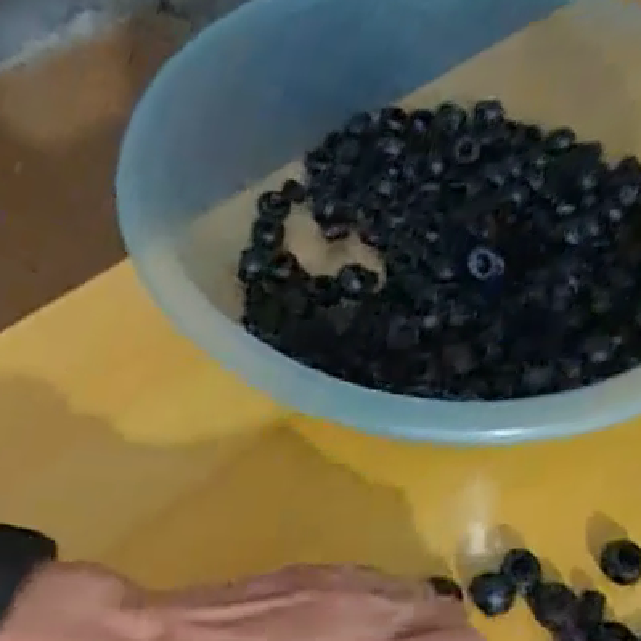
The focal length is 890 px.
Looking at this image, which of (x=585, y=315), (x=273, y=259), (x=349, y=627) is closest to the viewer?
(x=349, y=627)

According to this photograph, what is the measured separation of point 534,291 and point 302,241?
128 millimetres

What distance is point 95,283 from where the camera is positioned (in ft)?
1.494

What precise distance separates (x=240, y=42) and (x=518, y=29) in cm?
18.1

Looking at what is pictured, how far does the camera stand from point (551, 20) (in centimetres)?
54.6

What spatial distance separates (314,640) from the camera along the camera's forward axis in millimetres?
268

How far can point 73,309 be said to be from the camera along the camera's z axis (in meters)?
0.446

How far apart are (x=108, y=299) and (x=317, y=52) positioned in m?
0.183

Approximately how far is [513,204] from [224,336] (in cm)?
19.0

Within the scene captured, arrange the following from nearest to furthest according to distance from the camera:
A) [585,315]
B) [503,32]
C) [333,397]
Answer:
[333,397]
[585,315]
[503,32]

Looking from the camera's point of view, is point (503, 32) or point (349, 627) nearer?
point (349, 627)

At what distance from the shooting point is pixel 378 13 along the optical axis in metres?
0.481

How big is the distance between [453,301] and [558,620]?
0.144 metres

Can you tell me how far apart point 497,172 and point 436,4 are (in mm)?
101

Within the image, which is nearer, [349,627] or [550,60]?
[349,627]

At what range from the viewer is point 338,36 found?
492 millimetres

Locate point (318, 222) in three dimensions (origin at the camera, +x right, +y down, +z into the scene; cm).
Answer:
(-0.1, -5.2, 46.8)

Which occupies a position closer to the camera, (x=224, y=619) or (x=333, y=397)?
(x=224, y=619)

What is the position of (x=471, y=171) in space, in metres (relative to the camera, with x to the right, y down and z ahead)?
(0.081, -0.080, 0.469)

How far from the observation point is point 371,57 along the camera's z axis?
518 millimetres

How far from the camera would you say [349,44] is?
1.648 ft

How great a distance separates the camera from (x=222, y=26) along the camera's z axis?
45.9 centimetres

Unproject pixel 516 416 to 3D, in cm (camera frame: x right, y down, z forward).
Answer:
(6.8, 3.3, 30.5)
